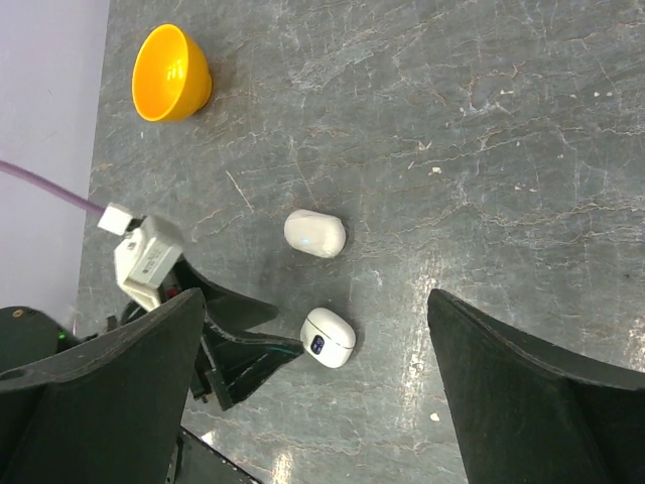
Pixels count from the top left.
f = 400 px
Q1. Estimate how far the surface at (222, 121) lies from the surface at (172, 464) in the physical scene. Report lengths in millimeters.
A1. Somewhere around 439 millimeters.

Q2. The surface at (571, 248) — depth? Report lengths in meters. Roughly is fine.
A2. The surface at (571, 248) sits about 0.27 meters away.

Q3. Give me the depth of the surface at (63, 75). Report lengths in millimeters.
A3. The surface at (63, 75) sits about 682 millimeters away.

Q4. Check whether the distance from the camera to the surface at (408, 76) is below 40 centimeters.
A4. Yep

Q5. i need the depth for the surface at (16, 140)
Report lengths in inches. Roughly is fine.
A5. 25 inches, roughly.

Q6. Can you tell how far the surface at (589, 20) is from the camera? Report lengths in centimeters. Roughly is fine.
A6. It's about 27 centimeters away.

